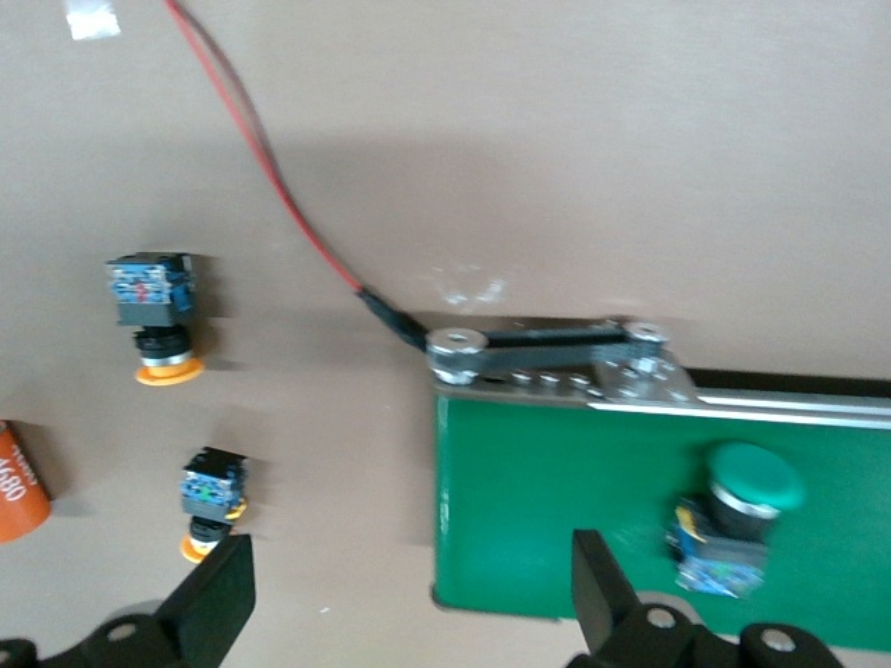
Tallying items from right to left across the image, does the green-capped button located at (x=746, y=469) get tallied before the orange cylinder located at (x=22, y=497)? yes
Nudging the orange cylinder located at (x=22, y=497) sideways with fingers on its left side in the camera's view: away from the gripper or toward the gripper? toward the gripper
In the camera image, which side of the green-capped button located at (x=746, y=469), right or left, is the one nearer the gripper? left
Which direction should the orange cylinder located at (x=22, y=497) be pushed, away from the camera or toward the camera, so it ends up the same distance from the lens as the green-capped button located at (x=746, y=469)? toward the camera
If the lens is focused on the green-capped button located at (x=746, y=469), should I tell the photographer to turn the focus nearer or farther to sharpen the orange cylinder located at (x=22, y=497)? farther
